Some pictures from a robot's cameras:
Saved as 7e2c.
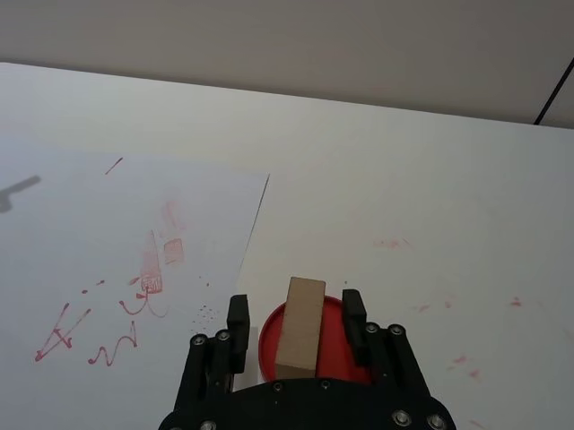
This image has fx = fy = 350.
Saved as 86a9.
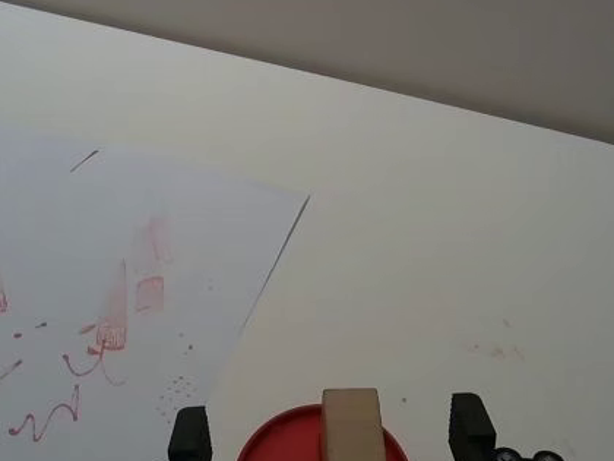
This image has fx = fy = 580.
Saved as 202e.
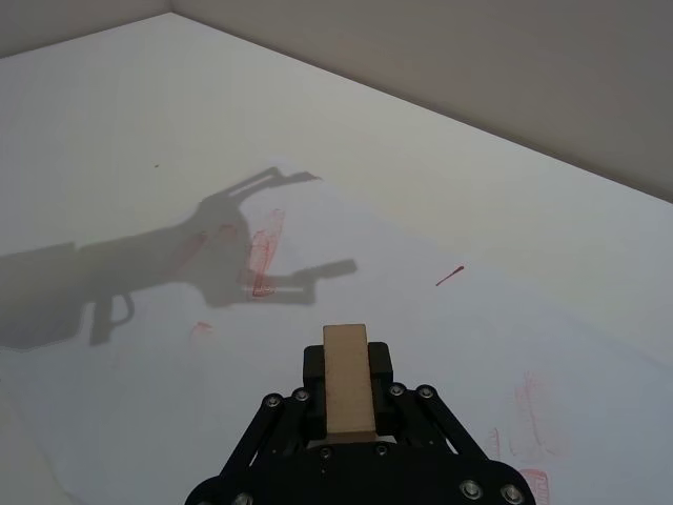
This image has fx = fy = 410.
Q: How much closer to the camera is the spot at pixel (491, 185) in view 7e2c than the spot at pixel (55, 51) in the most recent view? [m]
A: 0.173m
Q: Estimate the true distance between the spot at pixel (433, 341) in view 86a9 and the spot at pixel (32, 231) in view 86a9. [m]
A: 0.204m
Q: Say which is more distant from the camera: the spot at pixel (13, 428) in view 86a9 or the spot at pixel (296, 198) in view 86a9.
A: the spot at pixel (296, 198) in view 86a9
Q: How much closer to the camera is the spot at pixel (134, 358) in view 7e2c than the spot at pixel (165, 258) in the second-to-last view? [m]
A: 0.075m
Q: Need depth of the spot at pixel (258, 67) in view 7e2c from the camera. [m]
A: 0.382m
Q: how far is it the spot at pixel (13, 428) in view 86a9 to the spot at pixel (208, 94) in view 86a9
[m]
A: 0.215m
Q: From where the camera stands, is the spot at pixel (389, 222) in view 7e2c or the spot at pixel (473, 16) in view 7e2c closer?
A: the spot at pixel (389, 222) in view 7e2c
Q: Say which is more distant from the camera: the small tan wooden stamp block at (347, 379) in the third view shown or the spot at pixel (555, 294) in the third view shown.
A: the spot at pixel (555, 294) in the third view shown
